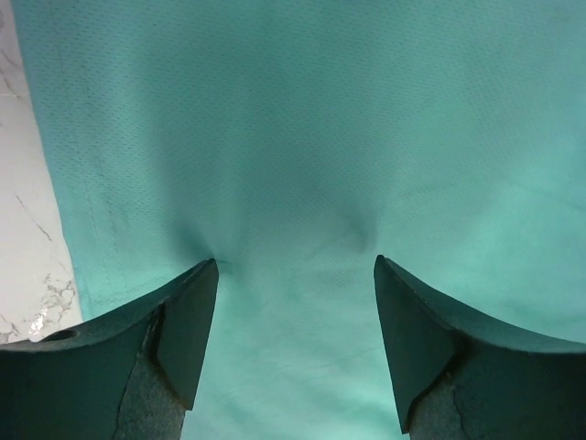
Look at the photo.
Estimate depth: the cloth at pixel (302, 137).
12.4 centimetres
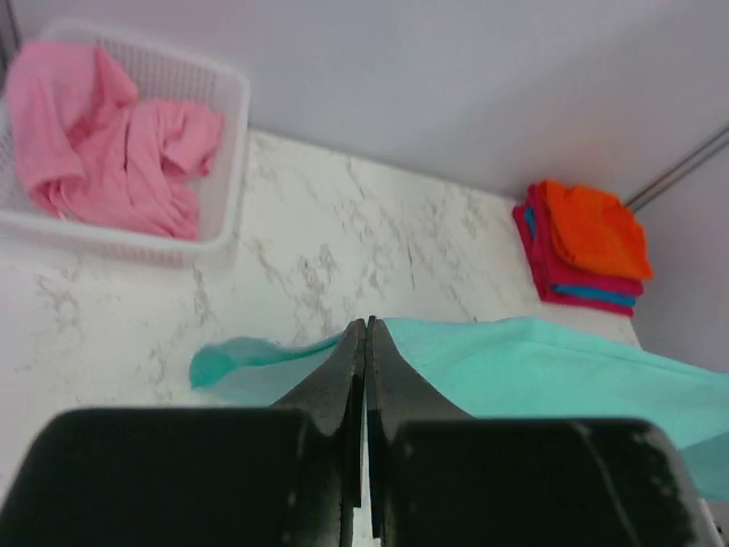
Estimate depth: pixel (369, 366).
10.3 centimetres
